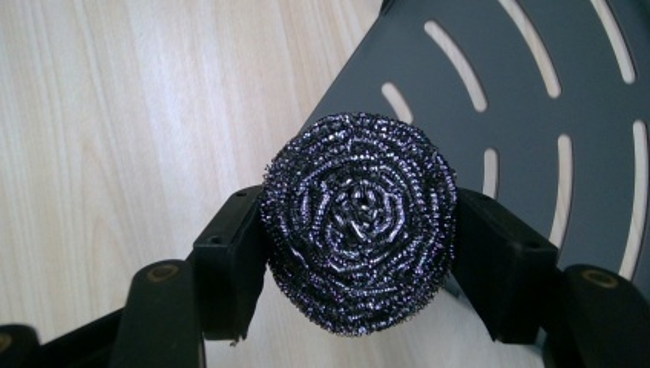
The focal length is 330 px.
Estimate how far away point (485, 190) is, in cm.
17.8
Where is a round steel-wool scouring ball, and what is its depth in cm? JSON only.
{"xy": [357, 200], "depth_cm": 7.5}
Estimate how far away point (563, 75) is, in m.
0.18
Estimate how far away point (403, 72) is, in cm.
17.7
